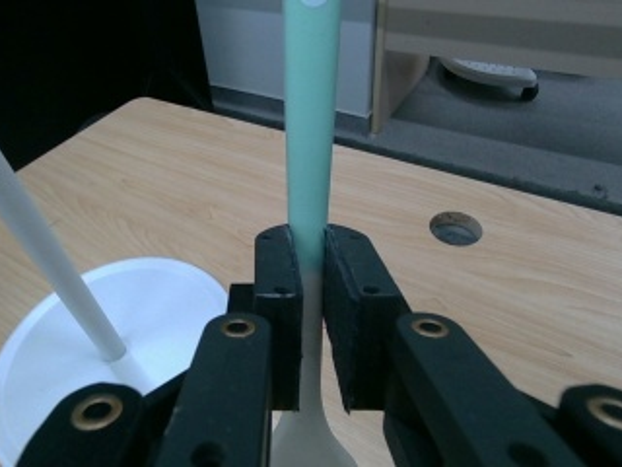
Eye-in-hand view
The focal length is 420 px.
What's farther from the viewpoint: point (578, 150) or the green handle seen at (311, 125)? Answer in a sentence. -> Out of point (578, 150) and the green handle seen at (311, 125), the one further from the camera is point (578, 150).
